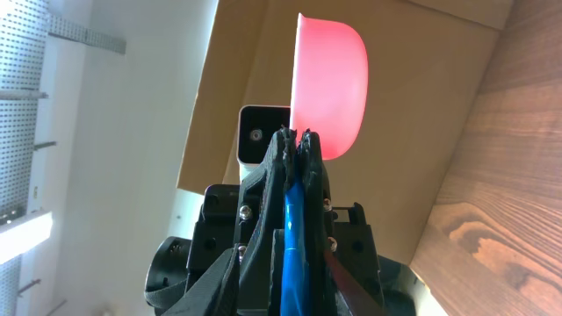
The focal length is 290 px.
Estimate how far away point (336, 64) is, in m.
0.13
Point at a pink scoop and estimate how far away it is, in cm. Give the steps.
Location: (330, 71)
Edges: (292, 85), (366, 91)
Span in the image = √((366 - 292)² + (91 - 85)²) = 74 px
True span ≈ 3.4 cm
Distance from the camera = focal length · true span / span in the image = 290 · 3.4 / 74 = 13.3 cm
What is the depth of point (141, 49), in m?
2.01
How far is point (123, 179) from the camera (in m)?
2.23
